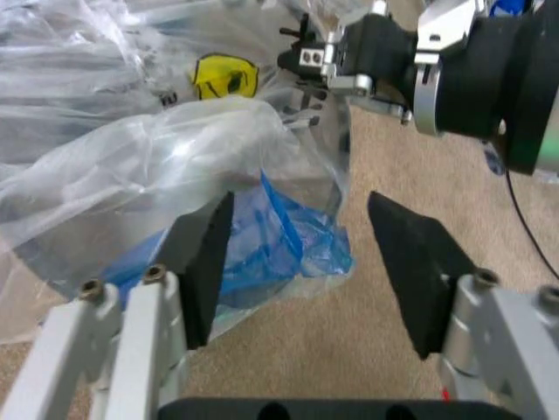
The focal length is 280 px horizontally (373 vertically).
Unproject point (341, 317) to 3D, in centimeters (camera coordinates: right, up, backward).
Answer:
(11.3, -13.6, -48.3)

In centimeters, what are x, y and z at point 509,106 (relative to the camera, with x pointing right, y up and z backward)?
(11.2, 3.7, -13.3)

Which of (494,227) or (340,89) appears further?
(494,227)

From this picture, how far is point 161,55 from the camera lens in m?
0.205

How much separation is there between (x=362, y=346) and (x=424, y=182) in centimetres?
33.3

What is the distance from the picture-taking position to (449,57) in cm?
15.0

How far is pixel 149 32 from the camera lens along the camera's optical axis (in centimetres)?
20.3

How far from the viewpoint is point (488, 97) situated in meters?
0.140

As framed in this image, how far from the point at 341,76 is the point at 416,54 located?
0.144 ft

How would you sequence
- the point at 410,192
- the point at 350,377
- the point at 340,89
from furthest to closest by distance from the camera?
the point at 410,192
the point at 350,377
the point at 340,89

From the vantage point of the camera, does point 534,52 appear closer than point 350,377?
Yes

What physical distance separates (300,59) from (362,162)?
425 mm

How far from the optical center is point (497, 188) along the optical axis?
68.0 cm

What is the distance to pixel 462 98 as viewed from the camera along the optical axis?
0.148m

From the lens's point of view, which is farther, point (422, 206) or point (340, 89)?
point (422, 206)

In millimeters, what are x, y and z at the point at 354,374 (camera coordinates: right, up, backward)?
(125, -197, -451)

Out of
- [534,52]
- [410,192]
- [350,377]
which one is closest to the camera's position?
[534,52]

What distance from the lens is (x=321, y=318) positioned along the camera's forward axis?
0.474 m

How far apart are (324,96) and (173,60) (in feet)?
0.373

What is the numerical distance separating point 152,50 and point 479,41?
8.01 inches

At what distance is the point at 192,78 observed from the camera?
215 mm

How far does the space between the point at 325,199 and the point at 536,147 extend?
10.9 cm

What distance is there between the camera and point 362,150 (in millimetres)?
631
